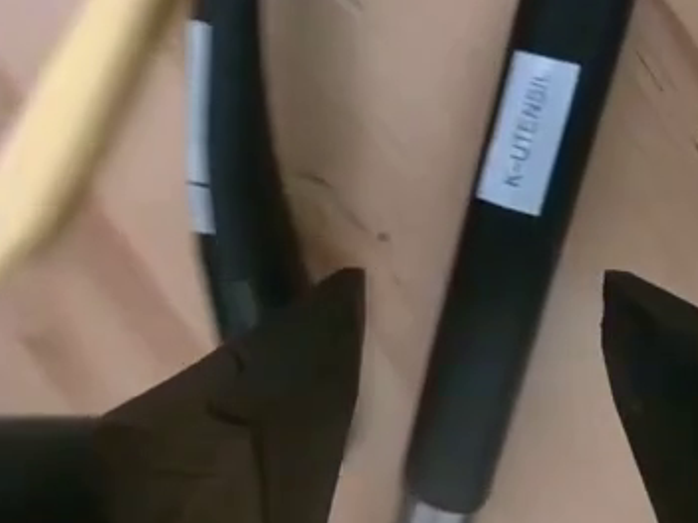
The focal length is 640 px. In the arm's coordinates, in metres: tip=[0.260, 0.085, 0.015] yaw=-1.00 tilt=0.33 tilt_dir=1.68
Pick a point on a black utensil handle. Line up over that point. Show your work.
Black utensil handle: at (528, 203)
Where the gripper would land: (505, 274)
Offset right in the image ≈ 0.003 m
Offset up in the image ≈ 0.014 m
Image right, in the arm's axes = (cos(yaw), sin(yaw)) = (cos(-1.00), sin(-1.00)) = (0.540, -0.841)
Image up, in the arm's axes = (-sin(yaw), cos(yaw)) = (0.841, 0.540)
Move = offset right × image right + offset up × image up = 0.003 × (0.540, -0.841) + 0.014 × (0.841, 0.540) = (0.013, 0.005) m
Target = tip + move = (0.260, 0.085) + (0.013, 0.005) = (0.273, 0.090) m
Distance to move = √(0.013² + 0.005²) = 0.014 m
Lined up already (within 0.02 m)? 0.014 < 0.02, so yes
